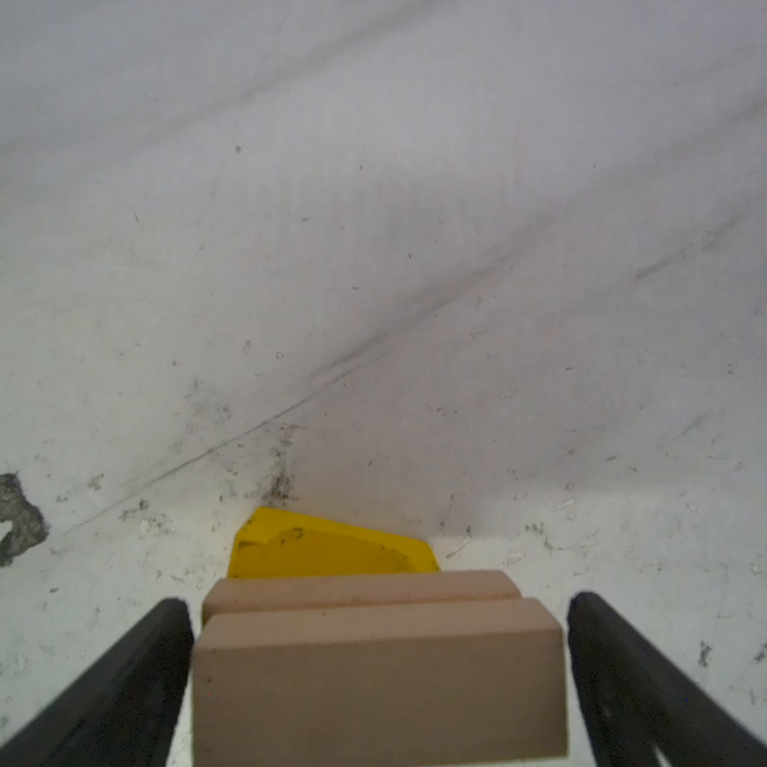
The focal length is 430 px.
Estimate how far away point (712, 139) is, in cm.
15.7
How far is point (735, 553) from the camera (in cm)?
15.0
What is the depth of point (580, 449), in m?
0.149
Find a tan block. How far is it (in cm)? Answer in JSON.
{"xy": [379, 685], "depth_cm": 7.3}
